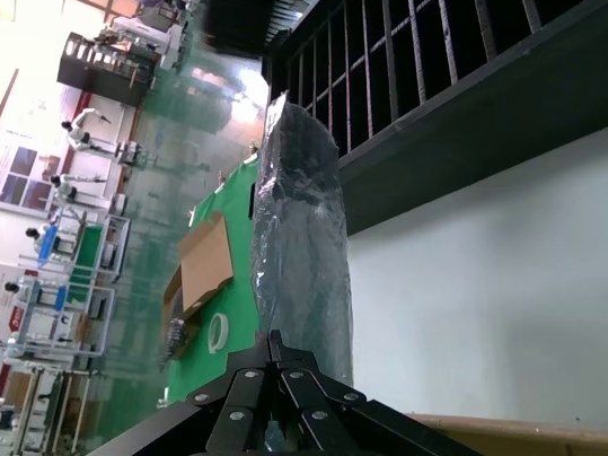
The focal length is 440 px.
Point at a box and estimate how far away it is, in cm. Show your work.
Location: (204, 270)
Edge pixels: (186, 324), (221, 213)
Apparent size = sqrt((221 - 186)**2 + (324 - 213)**2) = 116 px
Physical size ~ 32.1 cm
Distance from the camera = focal length * physical size / apparent size = 440 * 32.1 / 116 = 121.8 cm
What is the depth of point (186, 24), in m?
6.680
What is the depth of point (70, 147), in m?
7.875
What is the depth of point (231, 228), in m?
1.201
